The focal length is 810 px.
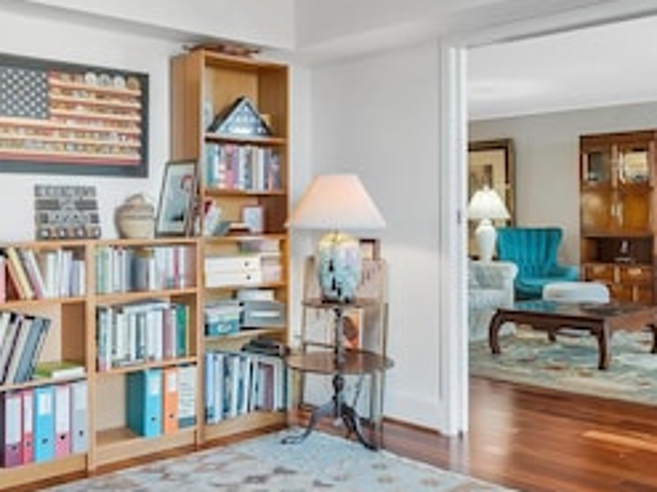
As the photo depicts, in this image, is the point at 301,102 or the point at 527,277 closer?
the point at 301,102

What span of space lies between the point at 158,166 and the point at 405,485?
6.79 feet

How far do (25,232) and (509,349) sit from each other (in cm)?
436

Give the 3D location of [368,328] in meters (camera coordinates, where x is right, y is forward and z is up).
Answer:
(0.23, 4.64, -0.47)

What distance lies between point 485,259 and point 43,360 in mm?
5594

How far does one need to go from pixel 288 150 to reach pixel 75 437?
1.87 m

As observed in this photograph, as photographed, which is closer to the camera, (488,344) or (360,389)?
(360,389)

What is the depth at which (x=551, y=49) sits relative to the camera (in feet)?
19.9

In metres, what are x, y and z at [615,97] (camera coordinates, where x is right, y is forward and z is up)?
(2.98, 8.45, 1.55)

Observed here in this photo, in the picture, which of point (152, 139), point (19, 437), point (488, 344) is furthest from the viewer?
point (488, 344)

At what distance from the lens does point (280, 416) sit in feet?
14.9

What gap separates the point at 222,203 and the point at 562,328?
9.74ft

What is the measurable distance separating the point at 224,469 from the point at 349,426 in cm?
78

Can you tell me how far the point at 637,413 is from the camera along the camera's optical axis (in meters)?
4.77

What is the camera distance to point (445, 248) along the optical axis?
4.35m

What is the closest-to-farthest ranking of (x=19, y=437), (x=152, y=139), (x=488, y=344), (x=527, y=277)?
(x=19, y=437) < (x=152, y=139) < (x=488, y=344) < (x=527, y=277)

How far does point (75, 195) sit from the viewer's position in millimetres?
3994

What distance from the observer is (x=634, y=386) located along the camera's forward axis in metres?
5.43

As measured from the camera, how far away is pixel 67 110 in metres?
3.95

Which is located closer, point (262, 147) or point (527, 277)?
point (262, 147)

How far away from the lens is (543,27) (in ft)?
12.7

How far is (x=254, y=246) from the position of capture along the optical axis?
4.74m

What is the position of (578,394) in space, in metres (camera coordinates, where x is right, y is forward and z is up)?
(1.59, 5.23, -0.95)
